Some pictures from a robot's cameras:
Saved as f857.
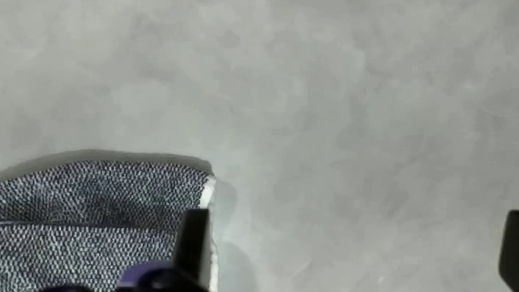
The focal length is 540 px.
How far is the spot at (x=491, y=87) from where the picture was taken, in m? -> About 0.49 m
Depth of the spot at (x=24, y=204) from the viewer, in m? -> About 0.39 m
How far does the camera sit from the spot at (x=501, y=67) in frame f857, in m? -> About 0.49 m
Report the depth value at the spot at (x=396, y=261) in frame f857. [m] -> About 0.51 m
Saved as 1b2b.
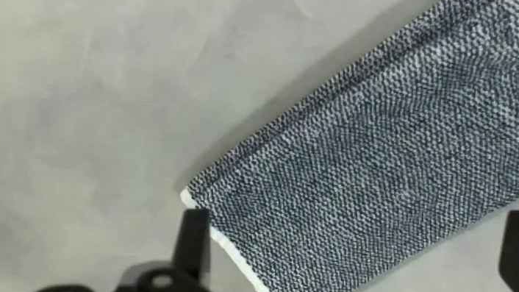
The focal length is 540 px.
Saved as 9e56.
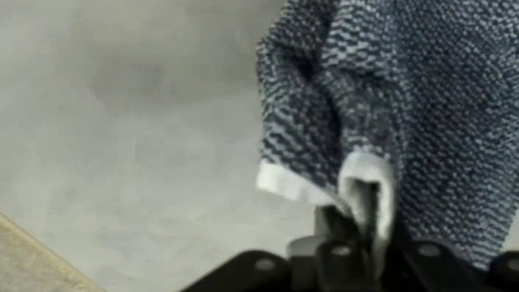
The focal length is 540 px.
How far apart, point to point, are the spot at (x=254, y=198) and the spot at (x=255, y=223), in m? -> About 0.03 m
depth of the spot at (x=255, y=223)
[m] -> About 0.43 m
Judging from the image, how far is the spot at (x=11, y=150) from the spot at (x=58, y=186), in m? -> About 0.04 m
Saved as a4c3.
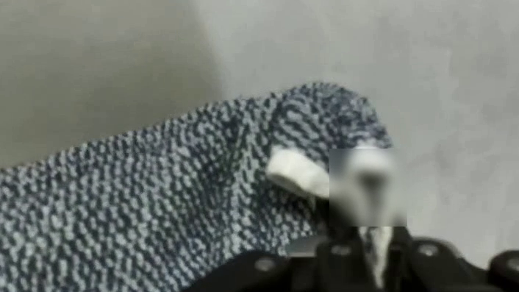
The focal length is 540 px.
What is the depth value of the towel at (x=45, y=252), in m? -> About 0.15 m
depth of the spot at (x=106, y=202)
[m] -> About 0.15 m
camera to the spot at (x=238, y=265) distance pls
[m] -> About 0.12 m
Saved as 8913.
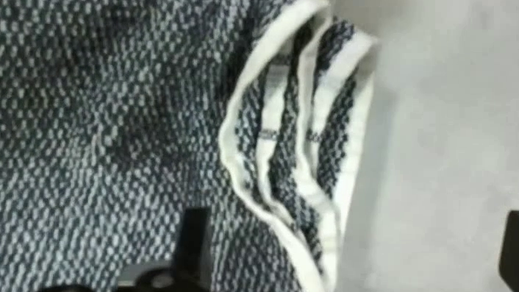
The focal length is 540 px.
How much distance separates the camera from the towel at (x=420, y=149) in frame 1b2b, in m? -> About 0.33 m
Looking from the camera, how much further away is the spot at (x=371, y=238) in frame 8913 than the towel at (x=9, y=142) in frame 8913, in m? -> About 0.10 m
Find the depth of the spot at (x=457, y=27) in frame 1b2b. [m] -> About 0.29 m
